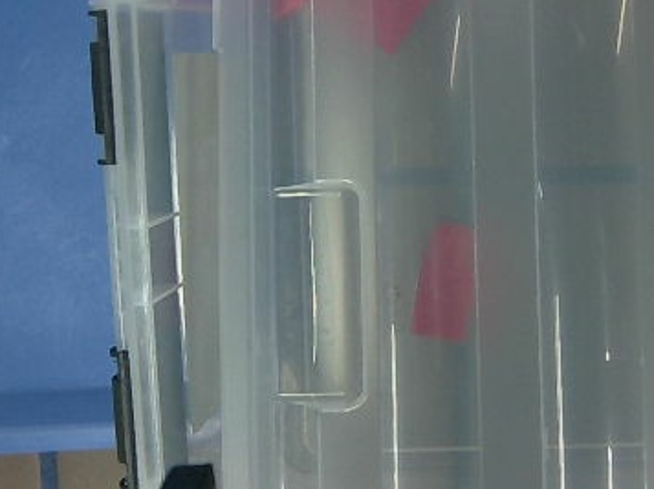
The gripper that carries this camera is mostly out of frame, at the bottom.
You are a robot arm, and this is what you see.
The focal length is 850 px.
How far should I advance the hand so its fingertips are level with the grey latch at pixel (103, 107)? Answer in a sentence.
The fingertips would draw even with the grey latch at pixel (103, 107) after a forward move of 14.2 cm.
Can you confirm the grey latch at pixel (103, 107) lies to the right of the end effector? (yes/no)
No
